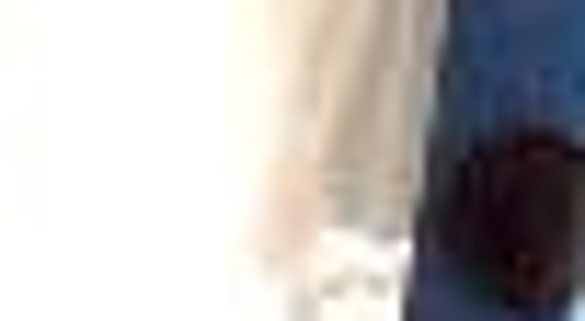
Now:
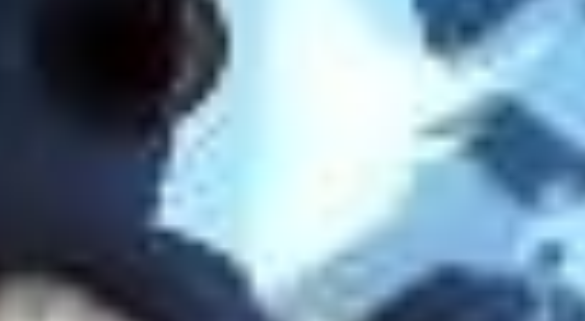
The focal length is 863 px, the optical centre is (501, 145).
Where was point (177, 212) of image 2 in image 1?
out of view
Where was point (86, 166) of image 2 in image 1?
out of view
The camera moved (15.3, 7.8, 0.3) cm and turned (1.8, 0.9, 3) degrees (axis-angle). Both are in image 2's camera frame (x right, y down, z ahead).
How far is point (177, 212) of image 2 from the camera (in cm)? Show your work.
Same point in image 1: out of view, so can't triangulate
Estimated depth ~ 32.7 cm
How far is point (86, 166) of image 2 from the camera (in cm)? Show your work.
Same point in image 1: out of view, so can't triangulate
Estimated depth ~ 31.4 cm
